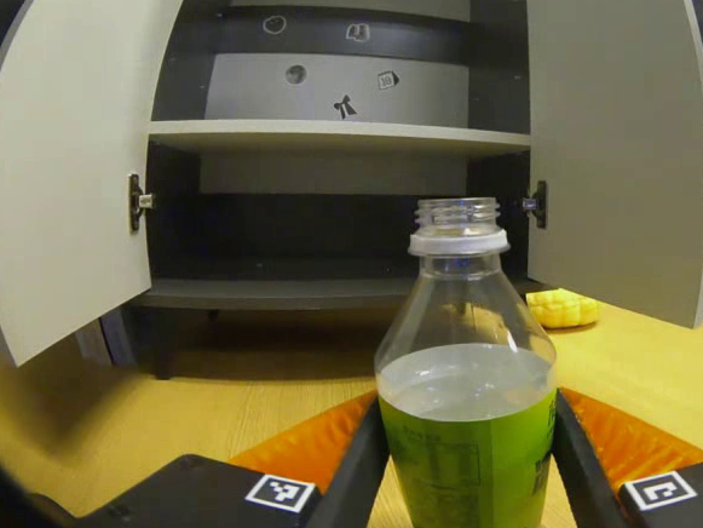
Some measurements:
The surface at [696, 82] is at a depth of 17 cm.
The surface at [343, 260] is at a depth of 63 cm.
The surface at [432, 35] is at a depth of 63 cm.
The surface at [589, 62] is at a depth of 29 cm.
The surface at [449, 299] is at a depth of 11 cm.
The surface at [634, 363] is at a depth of 42 cm.
